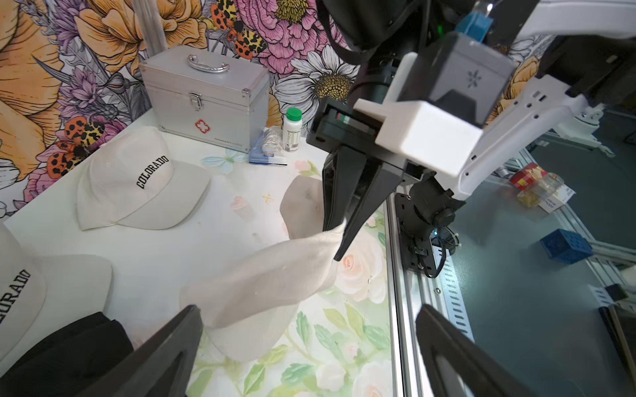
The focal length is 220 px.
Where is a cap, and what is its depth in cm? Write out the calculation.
Location: (140, 189)
Edge pixels: (142, 127), (143, 228)
Apparent span = sqrt((143 - 142)^2 + (228 - 127)^2) = 101 px
Actual span ≈ 20.1 cm
Distance = focal length * actual span / apparent span = 220 * 20.1 / 101 = 43.8 cm
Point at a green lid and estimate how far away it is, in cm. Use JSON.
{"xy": [294, 114], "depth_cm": 56.7}
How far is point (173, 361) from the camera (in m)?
0.078
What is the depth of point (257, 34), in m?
0.588
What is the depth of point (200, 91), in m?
0.507
